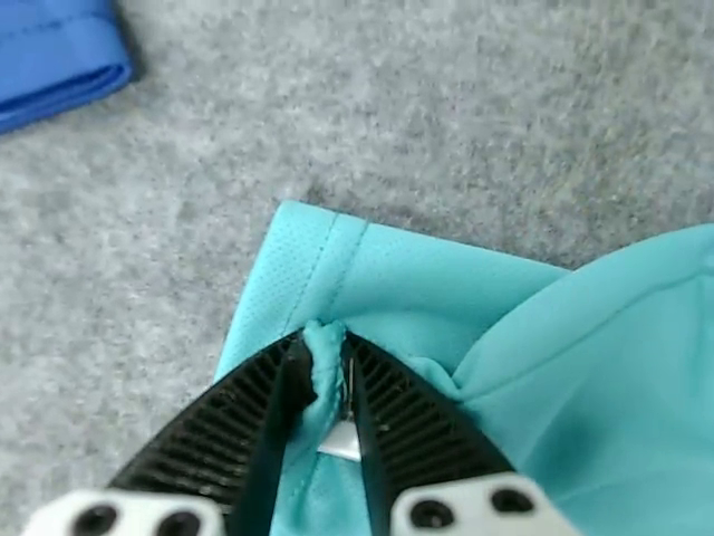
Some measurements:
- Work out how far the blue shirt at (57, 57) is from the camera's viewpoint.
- About 10.0 cm.
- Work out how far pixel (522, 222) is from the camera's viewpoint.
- About 12.1 cm.
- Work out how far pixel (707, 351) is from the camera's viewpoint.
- About 12.2 cm.
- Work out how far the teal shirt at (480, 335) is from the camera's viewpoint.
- About 12.2 cm.
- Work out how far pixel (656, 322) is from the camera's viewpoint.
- About 12.1 cm.
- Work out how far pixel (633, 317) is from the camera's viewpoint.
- About 12.0 cm.
